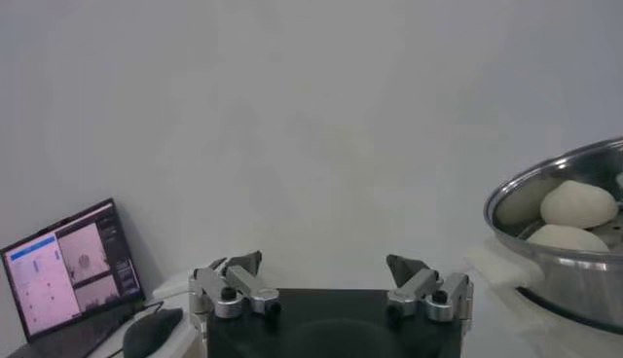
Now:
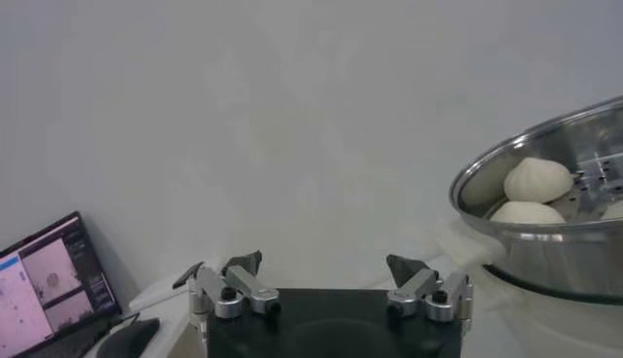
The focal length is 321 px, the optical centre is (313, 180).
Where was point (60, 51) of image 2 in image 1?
[110, 45]
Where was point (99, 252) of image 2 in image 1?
[128, 239]
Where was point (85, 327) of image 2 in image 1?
[110, 310]
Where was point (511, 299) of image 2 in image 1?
[545, 325]
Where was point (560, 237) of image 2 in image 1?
[603, 266]
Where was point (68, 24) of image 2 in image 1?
[120, 21]
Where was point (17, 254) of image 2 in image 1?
[53, 234]
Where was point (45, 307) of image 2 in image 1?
[75, 287]
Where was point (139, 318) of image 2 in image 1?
[163, 307]
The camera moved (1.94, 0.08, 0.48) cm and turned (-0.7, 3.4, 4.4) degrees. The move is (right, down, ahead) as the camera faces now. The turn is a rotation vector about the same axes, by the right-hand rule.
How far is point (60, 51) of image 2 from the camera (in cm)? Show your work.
In image 1: (110, 45)
Lens distortion: small
Without the rotation = (110, 45) rotated by (0.7, -3.4, -4.4) degrees = (71, 52)
Shift in x = 71 − 60 = 11 px
Pixels from centre = 71 − 313 = -242 px
Depth = (focal length × move right − pixels from centre × move ahead) ÷ shift = (321 × 1.94 − (-242) × 0.48) ÷ 11 = (622.74 − (-116.16)) ÷ 11 = 738.9 ÷ 11 = 67.2 cm
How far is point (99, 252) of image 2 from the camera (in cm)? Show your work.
In image 1: (128, 239)
Lens distortion: small
Without the rotation = (128, 239) rotated by (0.7, -3.4, -4.4) degrees = (107, 252)
Shift in x = 107 − 99 = 8 px, too small to triangulate
Depth ≈ 74.9 cm
